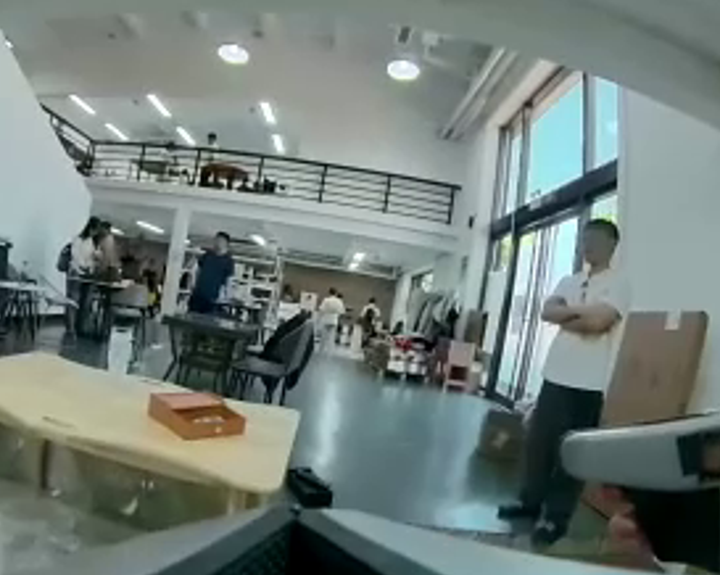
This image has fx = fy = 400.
depth from camera for pixel (423, 462)
Measure in metres.
Answer: 2.65
Report the depth value at pixel (497, 497). Measure in metres.
Answer: 2.26
What's the distance to pixel (441, 267) from the camera position in metres?
Answer: 6.97
Distance from camera: which is greater, pixel (30, 357) or pixel (502, 491)?
Answer: pixel (502, 491)
How far is pixel (481, 357) from where the picture was taken in metres?
Answer: 5.95
More than 10 m between the camera and pixel (381, 83)? Reply YES or NO.
Answer: NO
Now find how far pixel (30, 357) is from pixel (481, 357). Measure in metres.
Answer: 5.65
